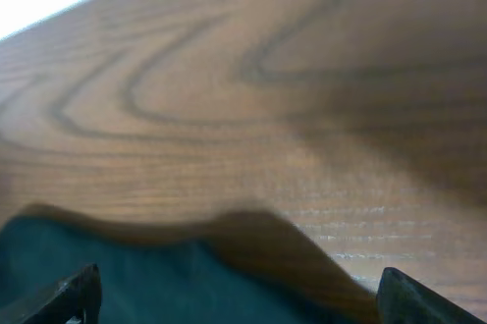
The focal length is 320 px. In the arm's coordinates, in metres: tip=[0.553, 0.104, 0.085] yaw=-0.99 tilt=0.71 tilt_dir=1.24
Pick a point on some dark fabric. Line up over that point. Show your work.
Dark fabric: at (185, 305)
Spot straight below the gripper: (316, 256)
Gap right in the picture ≈ -0.075 m
Gap up in the picture ≈ -0.032 m
Picture right, in the arm's axes = (cos(yaw), sin(yaw)) = (cos(-0.99), sin(-0.99)) = (0.549, -0.836)
Picture up, in the arm's axes = (-sin(yaw), cos(yaw)) = (0.836, 0.549)
Move = gap right × picture right + gap up × picture up = -0.075 × (0.549, -0.836) + (-0.032) × (0.836, 0.549) = (-0.068, 0.045) m
Goal = tip + move = (0.553, 0.104) + (-0.068, 0.045) = (0.485, 0.149) m
Length of the move = √((-0.068)² + 0.045²) = 0.082 m
Lined up before the move (within 0.02 m)? 0.082 ≥ 0.02, so no
